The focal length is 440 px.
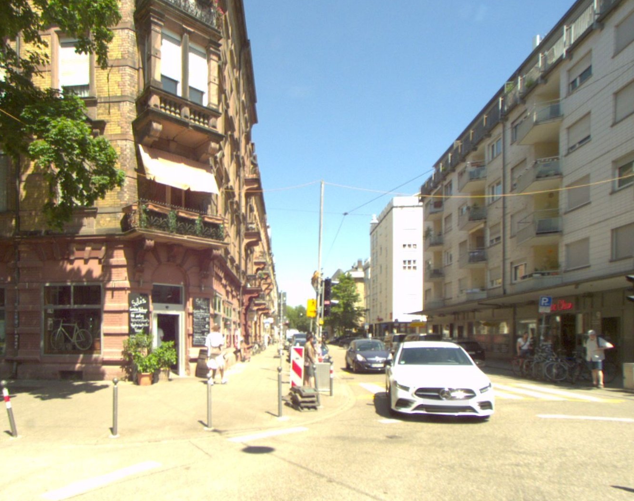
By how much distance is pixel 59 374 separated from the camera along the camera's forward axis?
37.2 ft

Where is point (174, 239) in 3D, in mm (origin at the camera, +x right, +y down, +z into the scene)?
(-4366, -373, 12847)

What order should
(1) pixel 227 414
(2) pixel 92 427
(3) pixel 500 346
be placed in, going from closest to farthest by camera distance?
1. (2) pixel 92 427
2. (1) pixel 227 414
3. (3) pixel 500 346

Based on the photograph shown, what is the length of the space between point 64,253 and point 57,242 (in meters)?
0.42

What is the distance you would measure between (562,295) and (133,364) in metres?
19.5

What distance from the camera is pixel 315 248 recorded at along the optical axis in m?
12.9

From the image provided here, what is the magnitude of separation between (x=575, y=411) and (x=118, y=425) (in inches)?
405

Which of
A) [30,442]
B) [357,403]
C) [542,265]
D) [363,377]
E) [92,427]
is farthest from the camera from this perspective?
[542,265]

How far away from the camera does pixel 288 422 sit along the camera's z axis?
329 inches

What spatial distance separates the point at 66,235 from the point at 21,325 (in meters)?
3.04

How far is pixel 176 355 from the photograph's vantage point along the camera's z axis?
1335 centimetres

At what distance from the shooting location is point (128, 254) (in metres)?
12.2

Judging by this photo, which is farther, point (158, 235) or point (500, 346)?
point (500, 346)

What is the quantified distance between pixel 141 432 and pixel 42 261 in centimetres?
778

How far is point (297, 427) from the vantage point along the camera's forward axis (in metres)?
7.99

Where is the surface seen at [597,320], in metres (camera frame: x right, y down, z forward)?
(11.77, 3.24, 21.11)

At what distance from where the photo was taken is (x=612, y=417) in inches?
402

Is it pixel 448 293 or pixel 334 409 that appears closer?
pixel 334 409

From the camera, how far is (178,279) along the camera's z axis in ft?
45.4

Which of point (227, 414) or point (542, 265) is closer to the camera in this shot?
point (227, 414)

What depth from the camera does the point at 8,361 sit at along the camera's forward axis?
36.8 ft

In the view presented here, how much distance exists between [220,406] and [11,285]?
7.85 metres

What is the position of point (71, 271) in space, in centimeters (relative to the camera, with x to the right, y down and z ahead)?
(-739, 51, 1207)
